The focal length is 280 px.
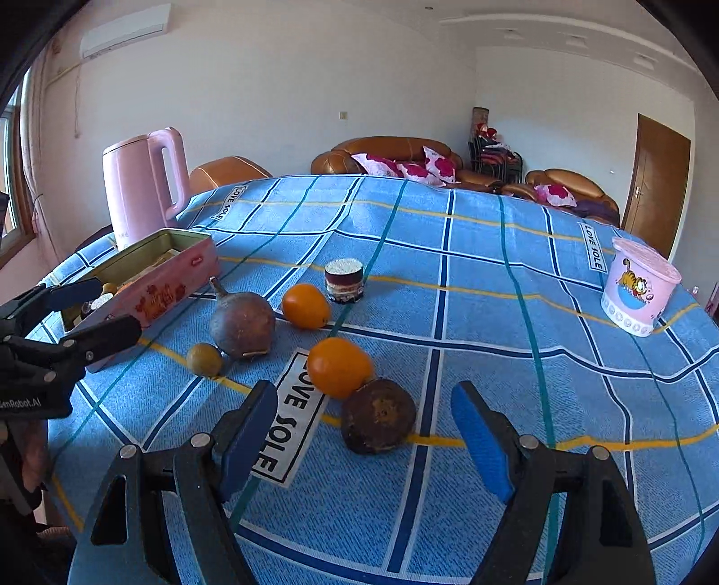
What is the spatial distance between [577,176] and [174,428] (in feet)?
13.36

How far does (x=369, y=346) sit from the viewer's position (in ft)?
0.65

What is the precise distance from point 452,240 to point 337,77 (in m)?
2.81

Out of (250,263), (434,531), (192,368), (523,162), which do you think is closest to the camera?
(434,531)

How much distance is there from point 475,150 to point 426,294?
13.317 feet

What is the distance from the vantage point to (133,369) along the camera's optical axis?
16.6 centimetres

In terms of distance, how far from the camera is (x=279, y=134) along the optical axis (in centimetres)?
204.7

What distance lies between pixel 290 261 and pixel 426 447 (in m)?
0.24

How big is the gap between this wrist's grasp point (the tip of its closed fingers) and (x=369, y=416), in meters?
0.01

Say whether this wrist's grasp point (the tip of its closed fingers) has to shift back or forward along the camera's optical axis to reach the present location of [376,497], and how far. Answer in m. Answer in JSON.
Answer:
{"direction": "back", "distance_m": 0.018}

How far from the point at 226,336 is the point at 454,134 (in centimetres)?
426.0

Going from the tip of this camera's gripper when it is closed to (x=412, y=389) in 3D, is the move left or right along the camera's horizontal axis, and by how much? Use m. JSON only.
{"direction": "right", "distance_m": 0.030}

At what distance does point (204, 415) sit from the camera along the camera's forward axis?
0.468ft

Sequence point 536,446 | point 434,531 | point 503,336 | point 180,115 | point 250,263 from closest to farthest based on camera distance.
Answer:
point 536,446 → point 434,531 → point 503,336 → point 250,263 → point 180,115

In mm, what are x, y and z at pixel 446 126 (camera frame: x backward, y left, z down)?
(-3116, -1171, -2565)

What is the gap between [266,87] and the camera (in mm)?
1719

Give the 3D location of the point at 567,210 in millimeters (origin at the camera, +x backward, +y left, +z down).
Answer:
(-2276, -2259, -1094)

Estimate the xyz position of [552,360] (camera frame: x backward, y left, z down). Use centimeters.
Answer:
(-16.7, -14.0, 3.8)

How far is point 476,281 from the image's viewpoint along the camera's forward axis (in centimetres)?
26.4

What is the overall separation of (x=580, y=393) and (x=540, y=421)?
4.5 centimetres

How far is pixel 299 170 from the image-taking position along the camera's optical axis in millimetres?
2348

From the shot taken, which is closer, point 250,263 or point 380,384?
point 380,384

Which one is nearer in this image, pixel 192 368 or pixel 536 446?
pixel 536 446

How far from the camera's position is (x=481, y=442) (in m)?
0.08

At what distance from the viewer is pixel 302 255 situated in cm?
31.4

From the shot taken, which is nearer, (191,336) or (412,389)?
(412,389)

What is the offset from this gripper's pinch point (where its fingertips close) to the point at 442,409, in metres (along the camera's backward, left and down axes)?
(-0.022, -0.046, 0.022)
